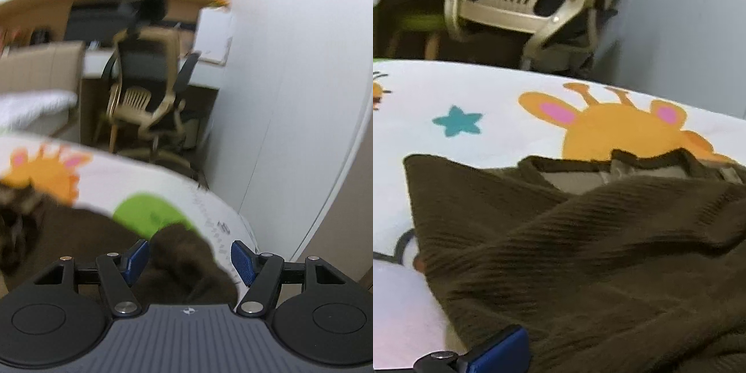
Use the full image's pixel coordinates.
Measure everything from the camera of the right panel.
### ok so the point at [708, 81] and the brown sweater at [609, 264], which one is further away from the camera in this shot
point at [708, 81]

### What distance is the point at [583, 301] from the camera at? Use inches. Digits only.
7.5

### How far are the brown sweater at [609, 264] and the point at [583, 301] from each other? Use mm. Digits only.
28

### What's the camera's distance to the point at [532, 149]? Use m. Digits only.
0.334

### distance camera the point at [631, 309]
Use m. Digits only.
0.182

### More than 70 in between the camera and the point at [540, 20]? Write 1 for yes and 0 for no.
0

